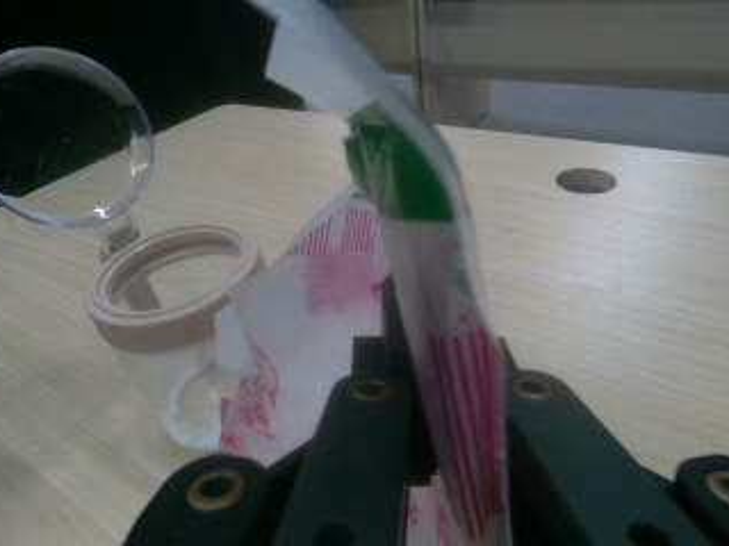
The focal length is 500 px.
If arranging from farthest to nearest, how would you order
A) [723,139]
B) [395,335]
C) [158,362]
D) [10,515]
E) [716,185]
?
[723,139], [716,185], [10,515], [158,362], [395,335]

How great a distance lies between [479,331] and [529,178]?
1.295ft

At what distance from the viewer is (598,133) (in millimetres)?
1872

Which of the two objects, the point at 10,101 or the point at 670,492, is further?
the point at 10,101

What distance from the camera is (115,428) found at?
10.69 inches

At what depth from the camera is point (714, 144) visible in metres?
1.680

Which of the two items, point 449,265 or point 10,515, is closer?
point 449,265

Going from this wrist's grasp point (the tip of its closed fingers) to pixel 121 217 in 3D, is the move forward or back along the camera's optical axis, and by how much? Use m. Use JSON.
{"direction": "forward", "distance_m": 0.137}

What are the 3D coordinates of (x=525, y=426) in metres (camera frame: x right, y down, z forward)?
(0.022, 0.021, 0.065)

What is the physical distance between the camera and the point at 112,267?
0.765ft

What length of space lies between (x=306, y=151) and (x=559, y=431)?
509mm

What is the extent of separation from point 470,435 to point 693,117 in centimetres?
228.3

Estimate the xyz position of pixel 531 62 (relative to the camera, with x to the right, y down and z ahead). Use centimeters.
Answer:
(51.0, -64.1, 149.0)

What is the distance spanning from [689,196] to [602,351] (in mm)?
194

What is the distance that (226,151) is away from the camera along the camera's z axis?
56.9cm

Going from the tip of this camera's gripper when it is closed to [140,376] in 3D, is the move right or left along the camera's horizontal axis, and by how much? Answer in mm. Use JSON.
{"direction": "left", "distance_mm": 112}

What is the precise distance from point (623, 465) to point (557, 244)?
31.7 cm

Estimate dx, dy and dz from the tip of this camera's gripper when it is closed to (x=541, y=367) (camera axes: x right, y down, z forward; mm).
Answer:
(85, 43, 155)

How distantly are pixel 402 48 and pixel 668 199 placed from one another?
1.508m

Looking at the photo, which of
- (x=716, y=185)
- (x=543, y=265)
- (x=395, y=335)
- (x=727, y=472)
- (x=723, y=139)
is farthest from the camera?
(x=723, y=139)

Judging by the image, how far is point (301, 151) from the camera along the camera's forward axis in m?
0.543

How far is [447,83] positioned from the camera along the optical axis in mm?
1827

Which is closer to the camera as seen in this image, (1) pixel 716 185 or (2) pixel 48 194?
(2) pixel 48 194

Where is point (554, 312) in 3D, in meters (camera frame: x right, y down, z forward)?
(0.116, 0.024, 0.299)

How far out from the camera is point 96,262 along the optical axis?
0.411 m

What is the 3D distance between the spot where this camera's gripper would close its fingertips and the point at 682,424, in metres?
0.194

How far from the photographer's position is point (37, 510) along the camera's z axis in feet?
0.781
